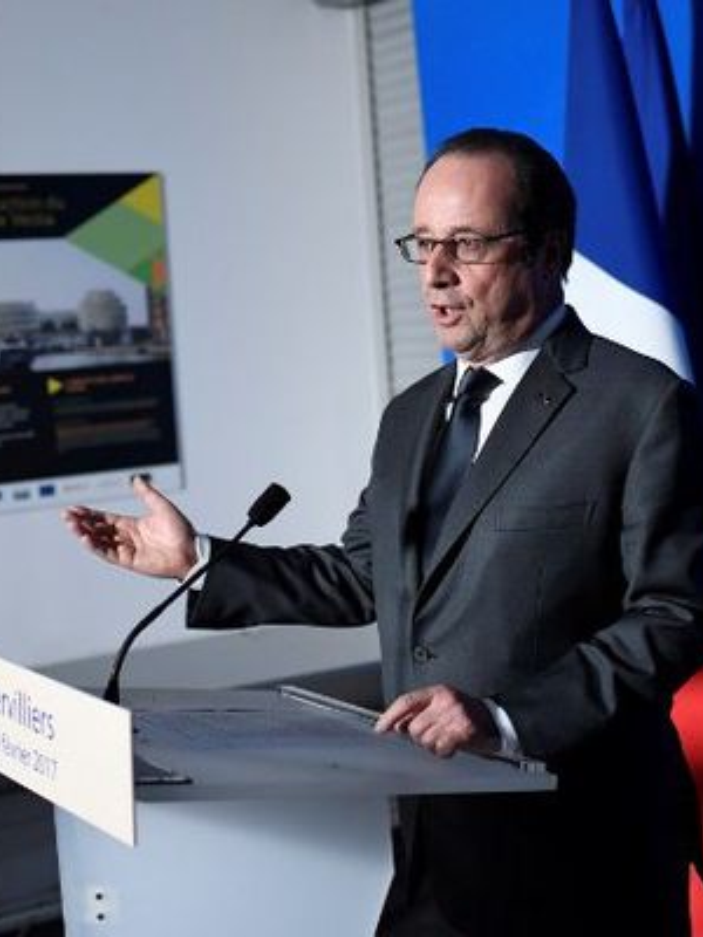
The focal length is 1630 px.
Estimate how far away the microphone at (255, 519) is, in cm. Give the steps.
Edge pixels: (281, 485), (102, 696)
Physical size across the line of sight ~ 29.3 cm
Size in the image = sqrt((281 - 102)**2 + (696 - 485)**2) = 277 px
Depth = focal length * physical size / size in the image = 1630 * 29.3 / 277 = 172.4 cm
